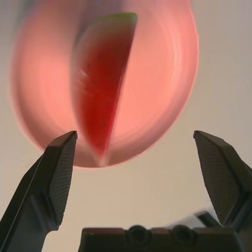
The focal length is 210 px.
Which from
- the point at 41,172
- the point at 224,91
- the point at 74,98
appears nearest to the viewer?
the point at 41,172

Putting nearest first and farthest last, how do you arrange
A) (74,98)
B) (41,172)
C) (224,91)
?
(41,172), (74,98), (224,91)

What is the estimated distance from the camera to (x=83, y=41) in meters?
0.182

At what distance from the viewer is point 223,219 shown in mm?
92

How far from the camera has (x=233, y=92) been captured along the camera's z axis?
32.3cm

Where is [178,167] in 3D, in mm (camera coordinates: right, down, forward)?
(92, 74, 369)

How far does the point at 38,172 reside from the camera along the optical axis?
0.086 meters

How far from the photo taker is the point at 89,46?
7.36 inches

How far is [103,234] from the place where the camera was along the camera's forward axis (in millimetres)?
64

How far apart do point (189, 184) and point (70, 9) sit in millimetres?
375

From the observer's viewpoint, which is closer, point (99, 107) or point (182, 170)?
point (99, 107)

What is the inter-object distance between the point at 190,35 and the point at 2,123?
0.212 metres

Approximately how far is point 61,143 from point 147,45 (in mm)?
153

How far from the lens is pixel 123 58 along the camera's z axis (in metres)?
0.209

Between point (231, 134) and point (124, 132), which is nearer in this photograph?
point (124, 132)

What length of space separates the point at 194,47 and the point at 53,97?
0.164m

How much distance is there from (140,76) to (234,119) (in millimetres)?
226

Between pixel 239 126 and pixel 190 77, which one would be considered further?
pixel 239 126

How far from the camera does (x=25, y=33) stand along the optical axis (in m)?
0.161

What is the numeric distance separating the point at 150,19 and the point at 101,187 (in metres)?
0.227

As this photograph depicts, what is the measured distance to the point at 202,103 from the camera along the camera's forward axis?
305mm

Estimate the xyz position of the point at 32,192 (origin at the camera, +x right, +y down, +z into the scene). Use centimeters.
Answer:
(-3.6, 2.6, 7.7)

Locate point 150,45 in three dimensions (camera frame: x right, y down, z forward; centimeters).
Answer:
(2.6, -8.4, 21.5)
